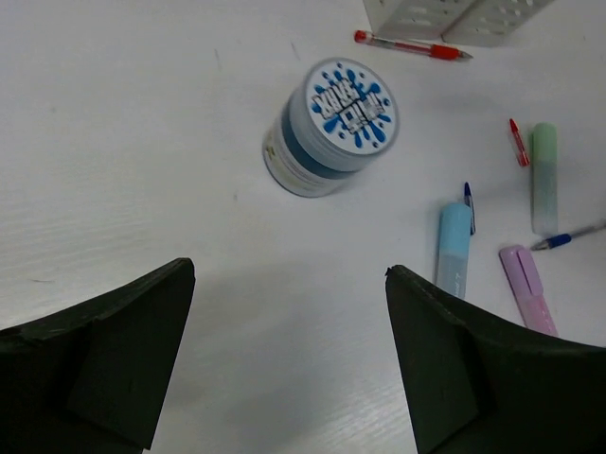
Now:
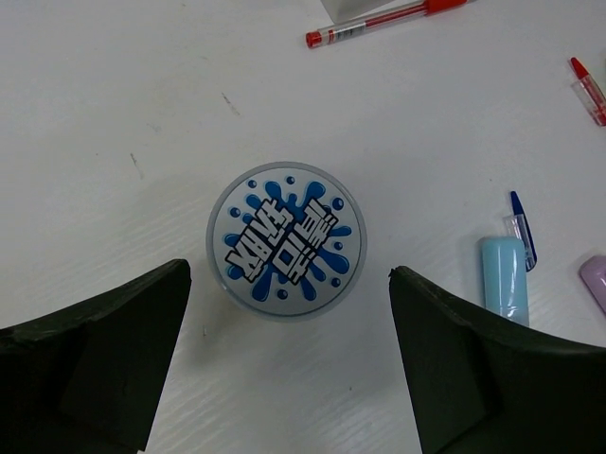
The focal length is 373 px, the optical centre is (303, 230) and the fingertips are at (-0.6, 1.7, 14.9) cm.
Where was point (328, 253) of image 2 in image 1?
[374, 126]
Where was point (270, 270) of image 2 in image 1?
[337, 119]
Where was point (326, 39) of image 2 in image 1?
[368, 39]
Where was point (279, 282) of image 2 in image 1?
[341, 128]
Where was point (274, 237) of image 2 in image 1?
[345, 101]
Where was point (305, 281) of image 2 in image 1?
[358, 135]
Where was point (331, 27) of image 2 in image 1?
[374, 34]
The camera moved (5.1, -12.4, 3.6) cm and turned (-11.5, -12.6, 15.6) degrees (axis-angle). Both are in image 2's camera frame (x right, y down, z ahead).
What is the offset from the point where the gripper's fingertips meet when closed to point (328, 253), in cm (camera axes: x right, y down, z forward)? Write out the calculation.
Match in image 1: (374, 126)
Lens distortion: small
Without the rotation = (374, 126) rotated by (11.5, 12.6, -15.6) degrees = (426, -1)
Disparity in y = -1 - 253 = -254 px
Pixels from centre = -1 - 230 = -231 px
Depth = (focal length * move down - pixels from centre * move ahead) / disparity = (373 * (-12.4) - (-231) * 3.6) / (-254) = (-4625.2 - (-831.6)) / (-254) = -3793.6 / (-254) = 14.9 cm
Right of the camera = (x - centre x) * depth / focal length = (328 - 303) * 14.9 / 373 = 1.0 cm
Down from the camera = (y - centre y) * depth / focal length = (253 - 230) * 14.9 / 373 = 0.9 cm
From the fingertips = (right, down, depth) - fingertips = (1.0, 0.9, 14.9) - (-0.6, 1.7, 14.9) = (1.6, -0.8, 0.0) cm
Between the fingers? maybe
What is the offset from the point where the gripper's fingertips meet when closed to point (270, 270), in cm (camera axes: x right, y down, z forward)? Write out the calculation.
Match in image 1: (337, 119)
Lens distortion: small
Without the rotation = (337, 119) rotated by (11.5, 12.6, -15.6) degrees = (382, 8)
Disparity in y = 8 - 270 = -262 px
Pixels from centre = 8 - 230 = -222 px
Depth = (focal length * move down - pixels from centre * move ahead) / disparity = (373 * (-12.4) - (-222) * 3.6) / (-262) = (-4625.2 - (-799.2)) / (-262) = -3826 / (-262) = 14.6 cm
Right of the camera = (x - centre x) * depth / focal length = (270 - 303) * 14.6 / 373 = -1.3 cm
Down from the camera = (y - centre y) * depth / focal length = (270 - 230) * 14.6 / 373 = 1.6 cm
From the fingertips = (right, down, depth) - fingertips = (-1.3, 1.6, 14.6) - (-0.6, 1.7, 14.9) = (-0.7, -0.1, -0.3) cm
Between the fingers? yes
